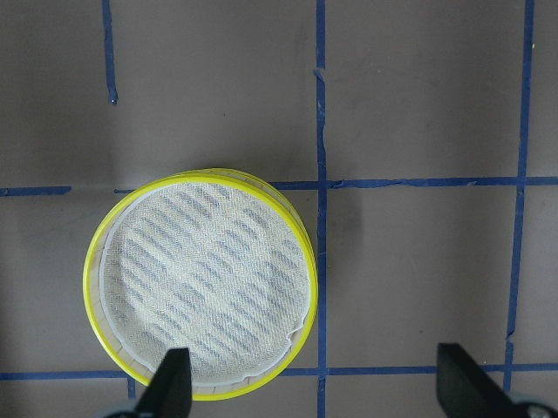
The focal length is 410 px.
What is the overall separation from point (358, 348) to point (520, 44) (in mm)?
406

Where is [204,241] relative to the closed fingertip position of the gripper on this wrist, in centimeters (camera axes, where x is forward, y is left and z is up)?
(24.4, 8.8, 2.5)

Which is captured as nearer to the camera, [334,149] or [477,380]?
[477,380]

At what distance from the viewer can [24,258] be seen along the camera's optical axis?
499 millimetres

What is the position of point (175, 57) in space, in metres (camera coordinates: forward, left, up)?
(0.463, 0.120, 0.174)

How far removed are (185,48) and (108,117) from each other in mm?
120

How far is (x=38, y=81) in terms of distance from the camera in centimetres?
46.9

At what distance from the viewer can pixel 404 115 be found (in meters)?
0.470

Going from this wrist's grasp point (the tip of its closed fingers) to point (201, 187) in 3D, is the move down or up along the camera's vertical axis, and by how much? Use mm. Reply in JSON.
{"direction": "up", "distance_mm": 78}

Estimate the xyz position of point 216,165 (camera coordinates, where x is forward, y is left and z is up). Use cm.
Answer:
(48.0, 7.6, 5.1)

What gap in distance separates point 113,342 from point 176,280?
0.274 ft

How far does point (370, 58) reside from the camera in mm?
461

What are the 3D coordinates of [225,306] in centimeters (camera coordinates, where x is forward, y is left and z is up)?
(41.4, 5.7, -10.0)

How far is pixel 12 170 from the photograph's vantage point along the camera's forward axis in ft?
1.586

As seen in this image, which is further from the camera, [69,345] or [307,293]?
[69,345]

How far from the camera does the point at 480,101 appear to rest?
467 mm

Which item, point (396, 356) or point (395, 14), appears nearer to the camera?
point (395, 14)

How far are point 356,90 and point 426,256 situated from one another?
0.710 ft

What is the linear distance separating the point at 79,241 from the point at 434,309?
1.456ft

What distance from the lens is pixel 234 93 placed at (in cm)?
46.8

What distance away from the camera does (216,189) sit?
1.285ft

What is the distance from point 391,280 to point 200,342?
0.777 ft

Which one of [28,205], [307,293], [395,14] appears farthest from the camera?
[28,205]

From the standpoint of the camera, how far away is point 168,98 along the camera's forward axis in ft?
1.542

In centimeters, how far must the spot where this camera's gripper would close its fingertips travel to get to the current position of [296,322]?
25.2

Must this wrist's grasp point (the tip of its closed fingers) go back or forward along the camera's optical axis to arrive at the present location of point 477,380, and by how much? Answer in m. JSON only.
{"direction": "back", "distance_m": 0.041}

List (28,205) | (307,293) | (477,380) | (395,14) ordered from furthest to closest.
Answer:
1. (28,205)
2. (395,14)
3. (307,293)
4. (477,380)
